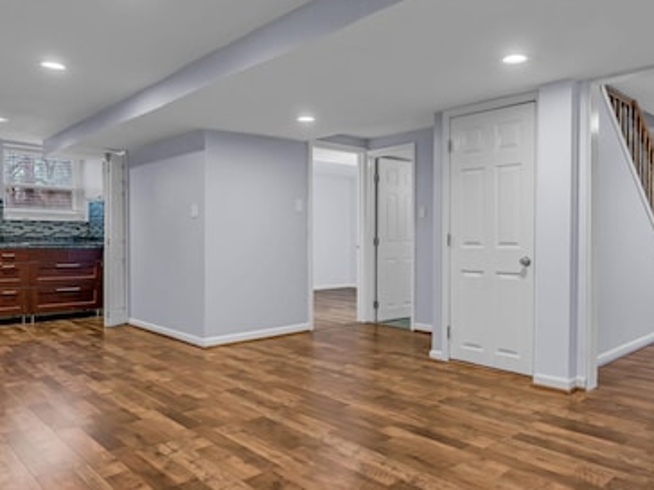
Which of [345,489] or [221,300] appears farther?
[221,300]

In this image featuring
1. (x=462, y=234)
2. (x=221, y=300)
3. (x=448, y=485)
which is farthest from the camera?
(x=221, y=300)

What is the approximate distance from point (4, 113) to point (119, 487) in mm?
4932

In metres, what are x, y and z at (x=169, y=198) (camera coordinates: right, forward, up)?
(-1.65, 6.08, 0.51)

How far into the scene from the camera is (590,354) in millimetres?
3450

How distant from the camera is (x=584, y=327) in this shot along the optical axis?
3.44 meters

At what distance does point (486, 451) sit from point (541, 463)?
286 mm

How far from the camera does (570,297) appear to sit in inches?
136

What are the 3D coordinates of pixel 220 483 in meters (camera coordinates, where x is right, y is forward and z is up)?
(-0.44, 2.40, -1.04)

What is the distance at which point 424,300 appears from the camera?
588 centimetres

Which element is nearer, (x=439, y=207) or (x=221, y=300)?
(x=439, y=207)

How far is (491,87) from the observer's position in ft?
12.0

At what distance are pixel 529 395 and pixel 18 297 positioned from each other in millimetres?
6399

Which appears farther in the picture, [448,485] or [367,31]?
[367,31]

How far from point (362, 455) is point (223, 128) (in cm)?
374

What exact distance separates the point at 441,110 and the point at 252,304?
2810 millimetres

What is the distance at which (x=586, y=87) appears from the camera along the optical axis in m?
3.42

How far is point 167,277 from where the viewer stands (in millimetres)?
6098

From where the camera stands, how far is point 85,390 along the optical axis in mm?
4014

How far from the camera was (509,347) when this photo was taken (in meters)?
3.98

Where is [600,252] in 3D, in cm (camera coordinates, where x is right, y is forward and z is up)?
(217, 382, -6)

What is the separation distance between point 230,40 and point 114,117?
234 centimetres

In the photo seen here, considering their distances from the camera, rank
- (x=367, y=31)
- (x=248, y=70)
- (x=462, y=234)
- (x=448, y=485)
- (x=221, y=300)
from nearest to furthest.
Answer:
(x=448, y=485)
(x=367, y=31)
(x=248, y=70)
(x=462, y=234)
(x=221, y=300)
